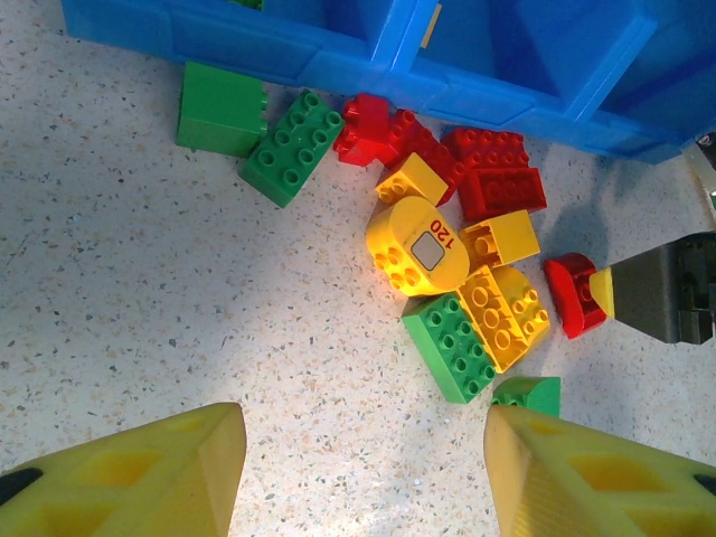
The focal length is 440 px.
(1) For the yellow brick at 414,245 to reach the location of the green lego at 222,106, what distances along the camera's left/right, up/down and forward/back are needed? (in mm)
Solution: left 101; up 68; back 35
(2) If the green brick at 445,340 were moved to the right, would it end up farther from the gripper? Return a boolean.
Solution: true
(3) Is a 300 millimetres forward movement of the gripper going to undershoot the green brick at 445,340 with the fingertips? Return a boolean.
Solution: false
(4) Considering only the image's vertical axis, to reach the green brick at 445,340, which way does the green lego at 222,106 need to move?
Solution: down
